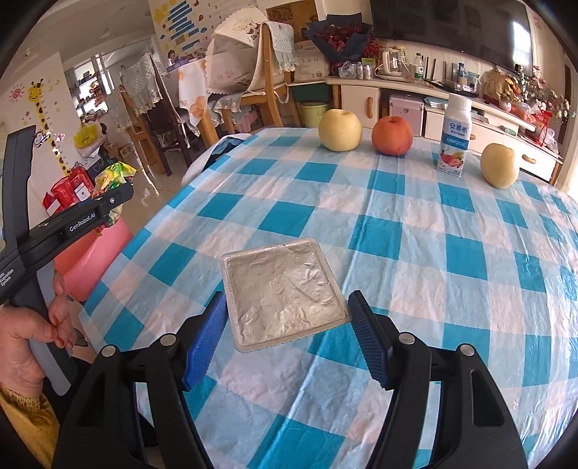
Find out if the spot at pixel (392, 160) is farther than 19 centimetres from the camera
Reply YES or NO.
YES
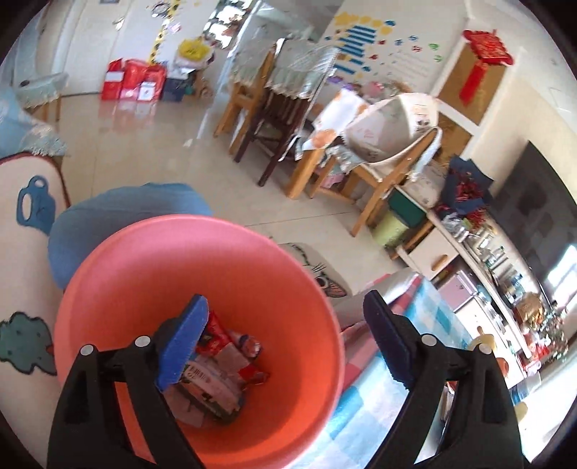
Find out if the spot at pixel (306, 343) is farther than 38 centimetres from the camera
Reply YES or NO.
NO
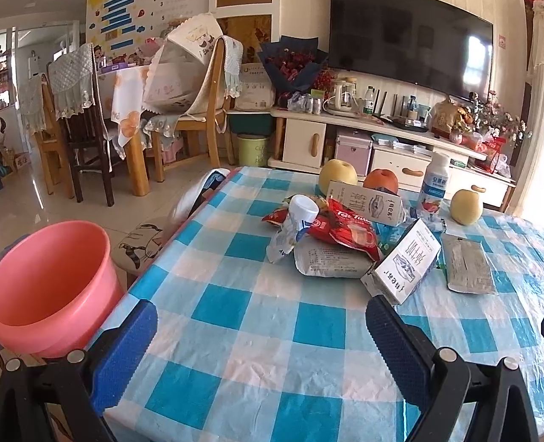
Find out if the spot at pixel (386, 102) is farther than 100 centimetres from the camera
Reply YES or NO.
YES
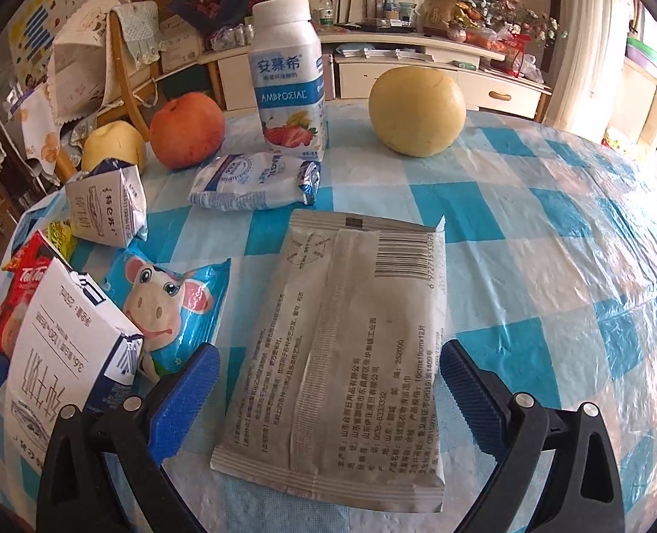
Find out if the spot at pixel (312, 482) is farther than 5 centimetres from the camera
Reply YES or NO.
YES
